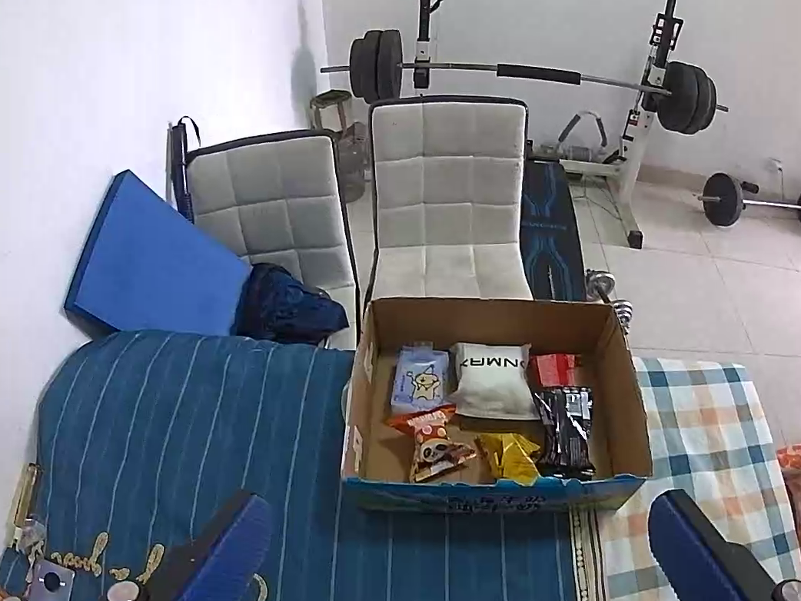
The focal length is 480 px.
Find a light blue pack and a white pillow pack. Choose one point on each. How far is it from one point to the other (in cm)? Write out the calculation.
Light blue pack: at (417, 381), depth ≈ 61.2 cm
White pillow pack: at (494, 375), depth ≈ 60.4 cm
Gap across the image ≈ 9.9 cm
Depth gap = 61.2 - 60.4 = 0.8 cm
Total distance = √(gap across the image² + depth gap²) = √(9.9² + 0.8²) = 9.9 cm
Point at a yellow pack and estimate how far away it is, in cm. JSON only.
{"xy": [510, 454], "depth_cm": 54.4}
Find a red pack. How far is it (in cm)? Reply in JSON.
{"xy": [556, 363], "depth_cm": 64.1}
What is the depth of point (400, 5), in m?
1.617
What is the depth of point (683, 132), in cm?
165.3
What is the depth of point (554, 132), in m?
2.045
